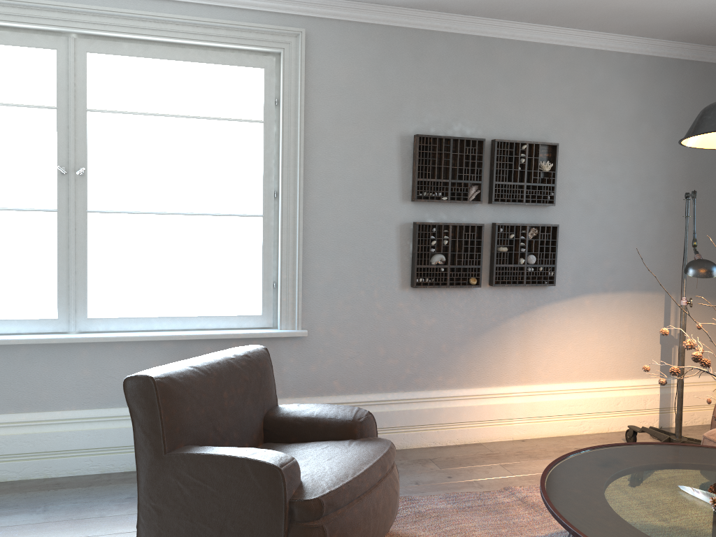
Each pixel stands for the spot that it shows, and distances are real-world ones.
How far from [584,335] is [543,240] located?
76 cm

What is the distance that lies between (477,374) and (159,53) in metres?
2.78

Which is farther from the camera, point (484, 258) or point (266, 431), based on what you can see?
point (484, 258)

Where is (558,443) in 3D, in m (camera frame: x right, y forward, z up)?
(1.32, 4.09, -1.18)

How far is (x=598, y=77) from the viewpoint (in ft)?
14.0

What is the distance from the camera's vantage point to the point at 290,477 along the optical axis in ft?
7.12

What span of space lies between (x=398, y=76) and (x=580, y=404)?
99.5 inches

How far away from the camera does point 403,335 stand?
3.95 m

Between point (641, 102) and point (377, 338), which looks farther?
point (641, 102)

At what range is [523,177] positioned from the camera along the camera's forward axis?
4077 millimetres

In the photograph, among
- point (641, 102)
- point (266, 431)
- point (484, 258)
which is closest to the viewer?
point (266, 431)

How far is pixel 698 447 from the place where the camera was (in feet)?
8.47

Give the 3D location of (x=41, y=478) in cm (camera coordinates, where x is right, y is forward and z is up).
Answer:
(-172, 337, -116)

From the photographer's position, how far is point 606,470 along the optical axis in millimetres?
2305

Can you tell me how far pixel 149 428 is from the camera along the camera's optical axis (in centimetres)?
239

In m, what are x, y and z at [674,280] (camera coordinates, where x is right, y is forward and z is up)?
(2.30, 4.50, -0.12)

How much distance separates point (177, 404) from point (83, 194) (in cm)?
160

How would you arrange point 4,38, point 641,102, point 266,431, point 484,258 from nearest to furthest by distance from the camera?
point 266,431 → point 4,38 → point 484,258 → point 641,102

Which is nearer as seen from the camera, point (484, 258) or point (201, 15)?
point (201, 15)

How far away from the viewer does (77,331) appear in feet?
11.4

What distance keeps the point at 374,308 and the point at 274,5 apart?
190 cm

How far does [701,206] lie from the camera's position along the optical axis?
179 inches

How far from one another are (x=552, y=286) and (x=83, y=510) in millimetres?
3098
